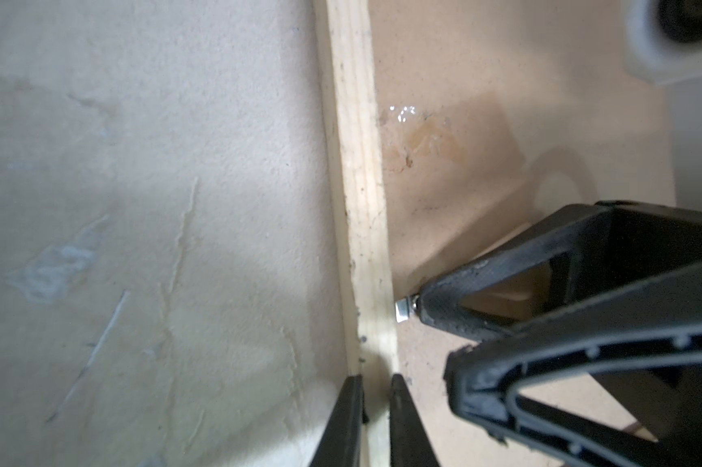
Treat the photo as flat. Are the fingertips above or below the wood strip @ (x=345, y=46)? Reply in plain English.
In the photo, the fingertips are below the wood strip @ (x=345, y=46).
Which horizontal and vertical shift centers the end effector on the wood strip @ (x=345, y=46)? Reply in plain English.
To point right at the wood strip @ (x=345, y=46), I need to shift 0.3 inches to the left and 3.9 inches up.
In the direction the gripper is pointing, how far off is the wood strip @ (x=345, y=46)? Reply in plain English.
The wood strip @ (x=345, y=46) lies ahead of the gripper tips, along the gripper axis, by 1.6 inches.
